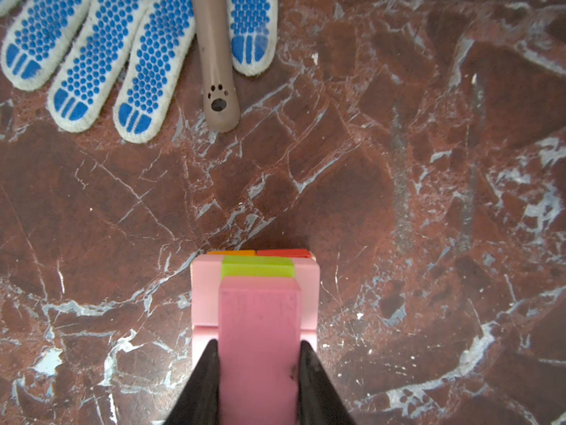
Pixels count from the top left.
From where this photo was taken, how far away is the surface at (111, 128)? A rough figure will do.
Depth: 14cm.
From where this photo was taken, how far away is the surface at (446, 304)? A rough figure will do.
Depth: 18cm.
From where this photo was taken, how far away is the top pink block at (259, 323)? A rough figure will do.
Depth: 8cm.
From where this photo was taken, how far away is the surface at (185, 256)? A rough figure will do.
Depth: 15cm.
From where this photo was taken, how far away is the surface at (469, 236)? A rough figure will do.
Depth: 18cm.
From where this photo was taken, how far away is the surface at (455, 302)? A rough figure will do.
Depth: 18cm.
